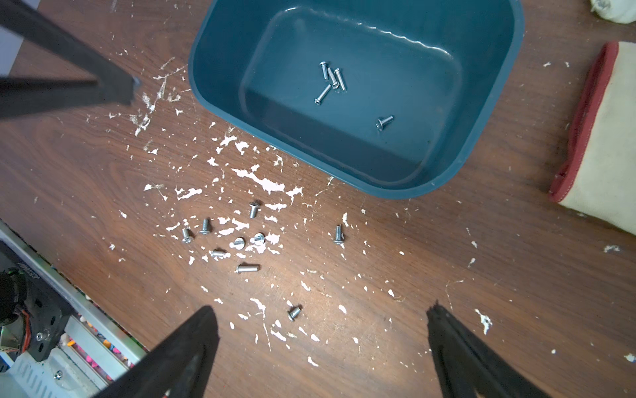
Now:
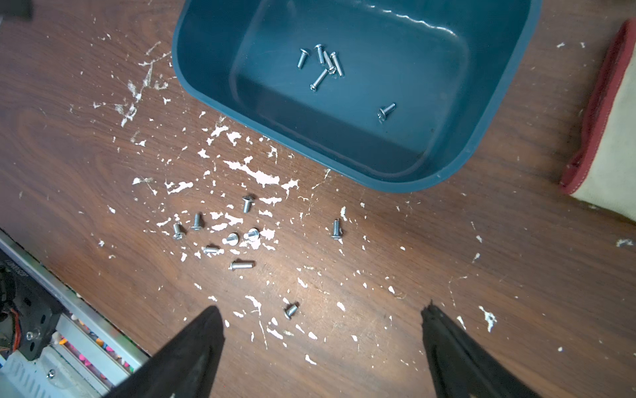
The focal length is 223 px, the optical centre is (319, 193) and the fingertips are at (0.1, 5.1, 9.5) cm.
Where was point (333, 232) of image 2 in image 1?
[335, 237]
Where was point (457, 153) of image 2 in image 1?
[451, 163]
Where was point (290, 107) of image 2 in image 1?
[295, 119]
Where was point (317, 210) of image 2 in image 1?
[320, 216]
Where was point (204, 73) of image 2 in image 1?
[216, 86]
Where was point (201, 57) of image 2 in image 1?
[214, 72]
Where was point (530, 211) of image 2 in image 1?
[522, 218]
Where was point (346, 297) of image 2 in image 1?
[347, 300]
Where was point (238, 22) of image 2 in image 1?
[248, 40]
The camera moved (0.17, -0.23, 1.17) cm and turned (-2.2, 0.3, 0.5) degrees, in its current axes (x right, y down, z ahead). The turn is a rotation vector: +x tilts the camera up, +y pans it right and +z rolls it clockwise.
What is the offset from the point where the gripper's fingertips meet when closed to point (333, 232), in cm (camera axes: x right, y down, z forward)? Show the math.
Same point in image 1: (335, 237)
Lens distortion: small
With the camera's turn undone = (335, 237) rotated by (2.2, -0.3, -0.5) degrees = (334, 228)
Shift in y = 228 - 232 = -4 px, too small to triangulate
Depth ≈ 21.0 cm
Right of the camera ≈ 1.3 cm
Down from the camera ≈ 3.4 cm
From the fingertips = (right, down, depth) - fingertips = (1.3, 3.4, 21.0) - (0.1, 5.1, 9.5) = (1.2, -1.7, 11.5) cm
Is that point where the fingertips would close? no
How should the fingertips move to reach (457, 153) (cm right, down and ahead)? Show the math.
Same point in image 1: (451, 163)
Lens distortion: small
With the camera's turn undone = (451, 163) rotated by (2.2, -0.3, -0.5) degrees = (450, 153)
Shift in x = 450 - 457 = -7 px, too small to triangulate
Depth ≈ 13.2 cm
Right of the camera ≈ 8.2 cm
Down from the camera ≈ -2.2 cm
From the fingertips = (right, down, depth) - fingertips = (8.2, -2.2, 13.2) - (0.1, 5.1, 9.5) = (8.1, -7.3, 3.7) cm
Is that point where the fingertips would close? no
